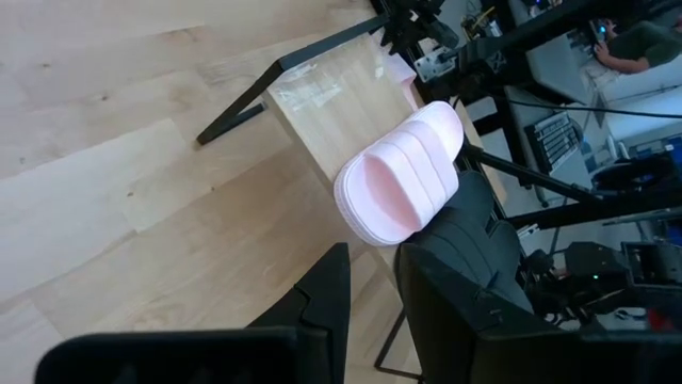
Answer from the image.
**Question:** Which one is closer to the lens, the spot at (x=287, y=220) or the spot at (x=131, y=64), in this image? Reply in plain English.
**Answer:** Depth-wise, of the spot at (x=287, y=220) and the spot at (x=131, y=64), the nearer is the spot at (x=131, y=64).

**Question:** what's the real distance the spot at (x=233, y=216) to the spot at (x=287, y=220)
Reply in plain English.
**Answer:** The Euclidean distance from the spot at (x=233, y=216) to the spot at (x=287, y=220) measures 75 mm.

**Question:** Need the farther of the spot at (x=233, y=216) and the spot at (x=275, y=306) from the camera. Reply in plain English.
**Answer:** As for the spot at (x=233, y=216) and the spot at (x=275, y=306), the farther away is the spot at (x=233, y=216).

